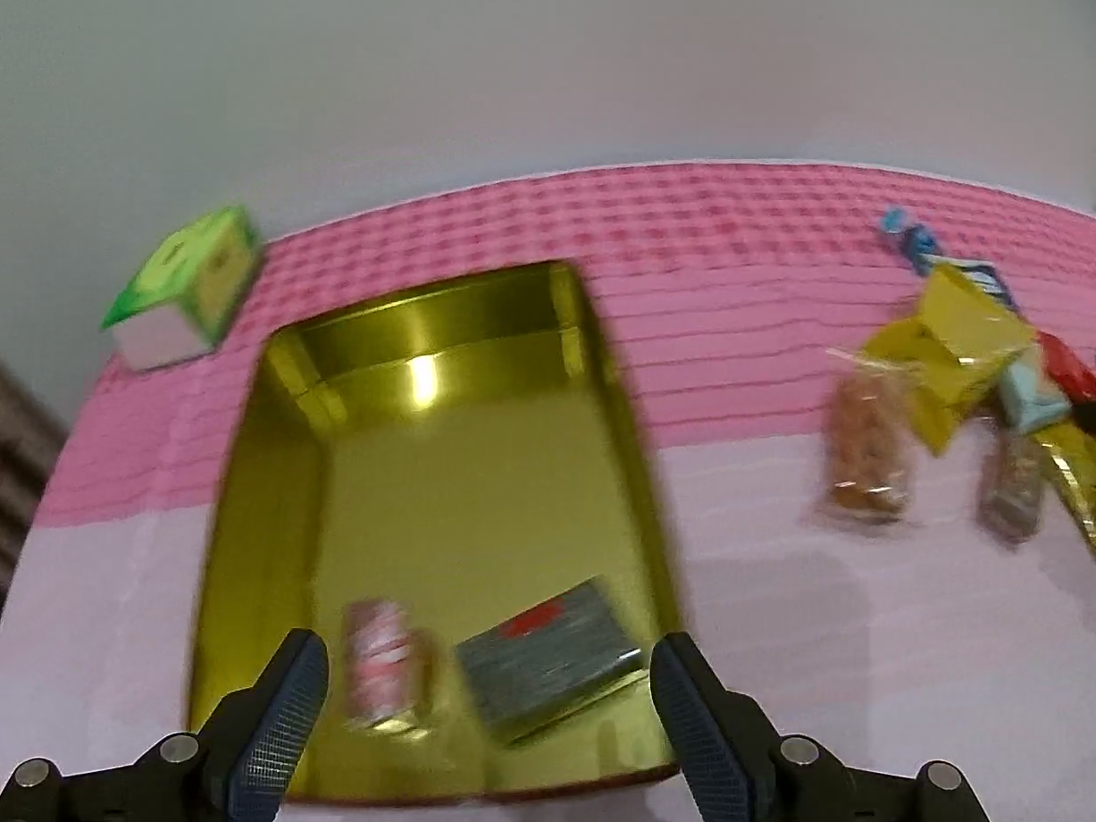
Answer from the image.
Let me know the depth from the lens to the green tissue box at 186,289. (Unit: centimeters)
Roughly 33.9 cm
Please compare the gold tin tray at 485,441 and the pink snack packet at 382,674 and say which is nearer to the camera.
The pink snack packet
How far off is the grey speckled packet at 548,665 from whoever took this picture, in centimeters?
Roughly 17.5 cm
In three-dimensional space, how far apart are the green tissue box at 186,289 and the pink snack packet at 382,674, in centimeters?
Roughly 31.8 cm
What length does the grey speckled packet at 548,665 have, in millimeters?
Roughly 58 mm
